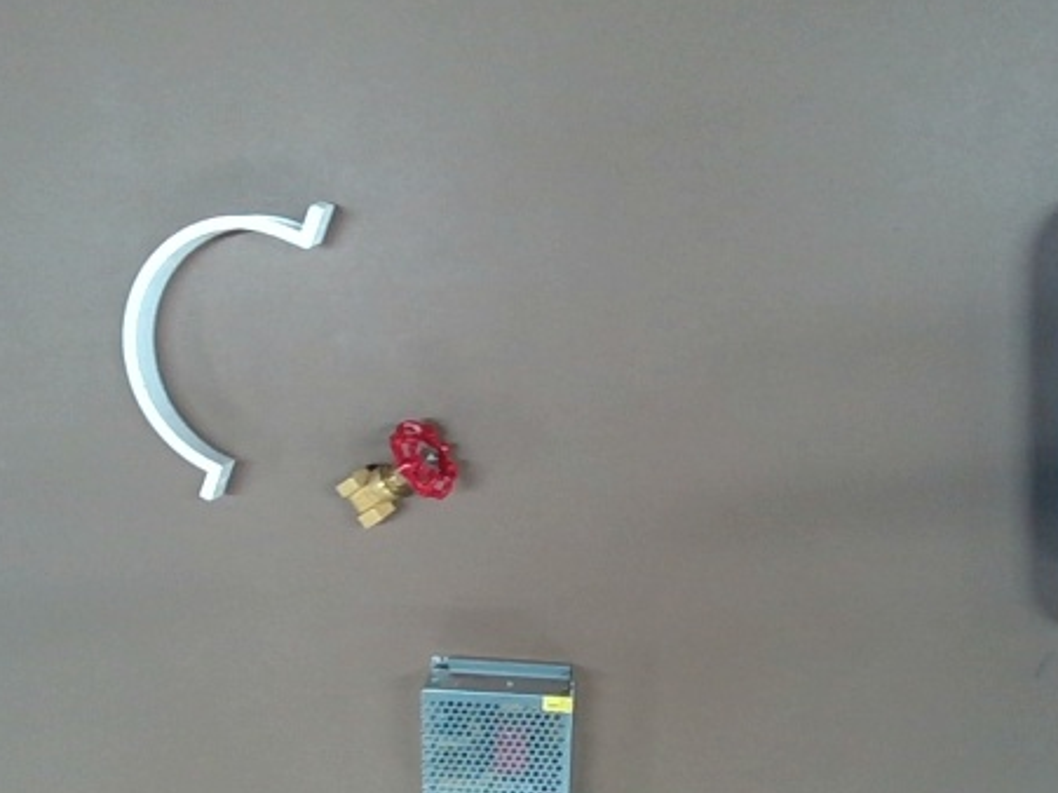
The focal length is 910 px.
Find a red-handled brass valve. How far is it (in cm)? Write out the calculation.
Position in the image: (423, 468)
Endpoints: (360, 522), (445, 437)
Span in pixels = √((445 - 360)² + (522 - 437)²) = 120 px
Actual span ≈ 7.7 cm
Distance = focal length · actual span / span in pixels = 910 · 7.7 / 120 = 58.4 cm
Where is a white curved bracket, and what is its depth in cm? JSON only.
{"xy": [141, 315], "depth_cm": 56.1}
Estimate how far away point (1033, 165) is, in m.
0.51
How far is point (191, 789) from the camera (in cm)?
67.4
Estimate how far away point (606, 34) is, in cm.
51.0
